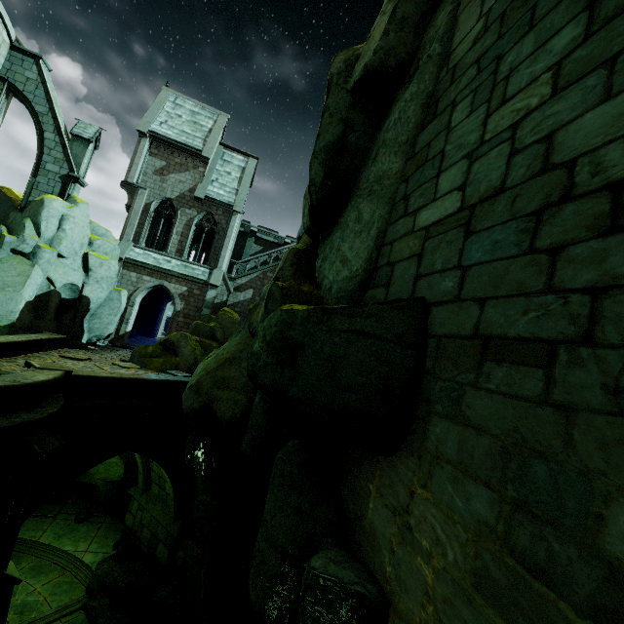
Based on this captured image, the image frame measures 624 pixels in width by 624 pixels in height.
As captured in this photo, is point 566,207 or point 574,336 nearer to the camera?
point 574,336

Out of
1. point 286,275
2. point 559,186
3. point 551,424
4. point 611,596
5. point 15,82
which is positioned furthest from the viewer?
point 15,82

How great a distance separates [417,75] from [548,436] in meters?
6.93

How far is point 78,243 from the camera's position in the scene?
18031mm

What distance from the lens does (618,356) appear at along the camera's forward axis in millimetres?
2164

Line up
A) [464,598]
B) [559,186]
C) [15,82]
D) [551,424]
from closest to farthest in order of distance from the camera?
[551,424] → [464,598] → [559,186] → [15,82]

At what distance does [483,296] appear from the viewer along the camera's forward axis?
3.44 metres

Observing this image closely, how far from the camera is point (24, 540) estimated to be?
1320cm

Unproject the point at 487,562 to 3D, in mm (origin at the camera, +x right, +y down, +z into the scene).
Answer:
(1471, 2103, 2623)

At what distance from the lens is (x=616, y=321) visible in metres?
2.23

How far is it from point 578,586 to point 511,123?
447cm

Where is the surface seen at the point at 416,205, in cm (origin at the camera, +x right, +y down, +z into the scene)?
(180, -184, 537)

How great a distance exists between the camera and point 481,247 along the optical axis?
12.1ft

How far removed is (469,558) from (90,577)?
1628 cm

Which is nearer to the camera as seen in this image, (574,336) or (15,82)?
(574,336)

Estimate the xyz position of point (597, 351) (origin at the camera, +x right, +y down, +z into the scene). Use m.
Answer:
(2.09, 0.29, 2.29)

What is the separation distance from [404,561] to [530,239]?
12.1 ft

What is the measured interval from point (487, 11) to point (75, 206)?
67.8ft

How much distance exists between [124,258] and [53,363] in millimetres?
14911

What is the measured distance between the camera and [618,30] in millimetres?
2809

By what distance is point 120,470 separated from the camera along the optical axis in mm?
14812

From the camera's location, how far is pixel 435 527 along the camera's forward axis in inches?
126

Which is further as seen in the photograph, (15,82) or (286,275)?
(15,82)
